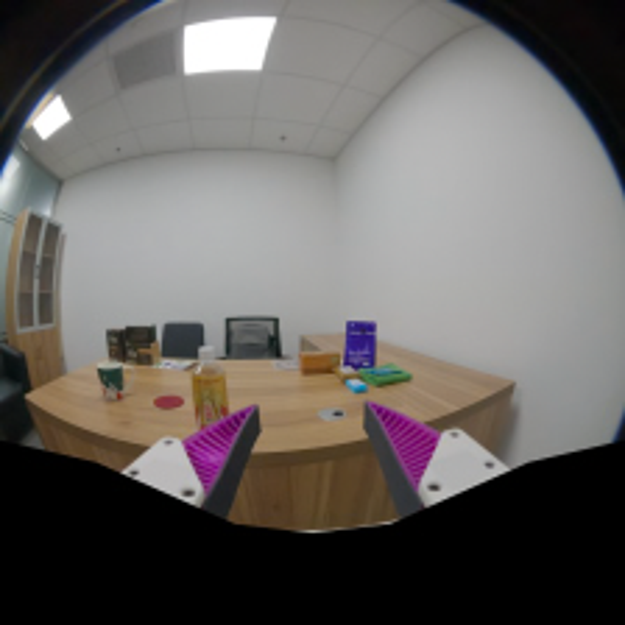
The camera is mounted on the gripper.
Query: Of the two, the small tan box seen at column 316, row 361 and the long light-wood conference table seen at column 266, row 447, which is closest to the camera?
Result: long light-wood conference table
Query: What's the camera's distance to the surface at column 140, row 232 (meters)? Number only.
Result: 1.687
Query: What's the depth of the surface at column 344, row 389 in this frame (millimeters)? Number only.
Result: 730
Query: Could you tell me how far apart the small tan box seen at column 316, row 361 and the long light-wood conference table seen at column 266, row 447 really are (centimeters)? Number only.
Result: 51.0
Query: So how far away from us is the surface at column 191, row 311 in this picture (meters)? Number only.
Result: 1.873
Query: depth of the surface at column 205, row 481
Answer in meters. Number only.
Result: 0.067
